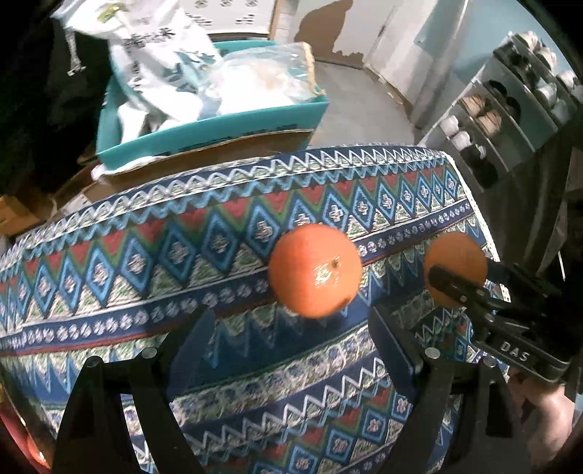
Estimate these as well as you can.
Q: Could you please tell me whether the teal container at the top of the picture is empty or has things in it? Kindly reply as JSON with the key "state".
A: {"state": "has things in it"}
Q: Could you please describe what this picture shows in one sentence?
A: A black gripper reaches over a blue patterned cloth with a round orange object on it, while a teal container holding plastic packaging sits behind and a shoe rack stands in the background.
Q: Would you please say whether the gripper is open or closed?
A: The gripper is open.
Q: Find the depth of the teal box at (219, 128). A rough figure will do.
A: 25 cm.
